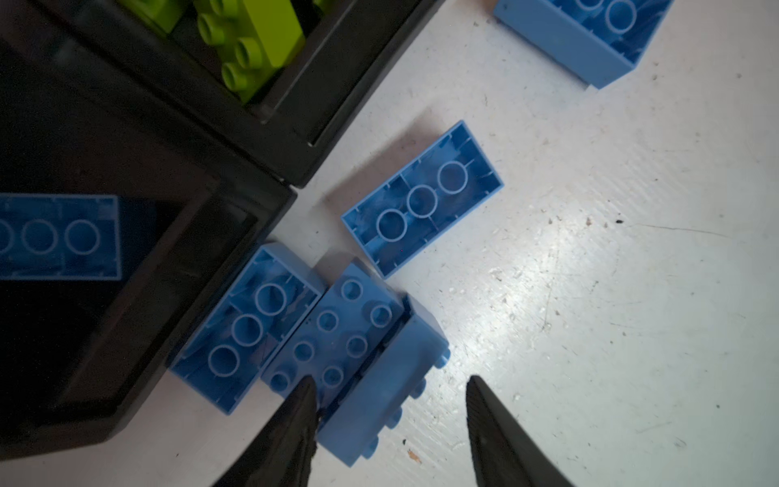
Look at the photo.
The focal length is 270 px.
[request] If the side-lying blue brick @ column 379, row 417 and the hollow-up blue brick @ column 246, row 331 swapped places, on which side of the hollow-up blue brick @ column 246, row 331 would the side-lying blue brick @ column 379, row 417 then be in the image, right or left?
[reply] left
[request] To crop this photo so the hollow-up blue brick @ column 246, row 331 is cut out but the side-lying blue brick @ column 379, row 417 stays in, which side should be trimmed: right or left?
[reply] left
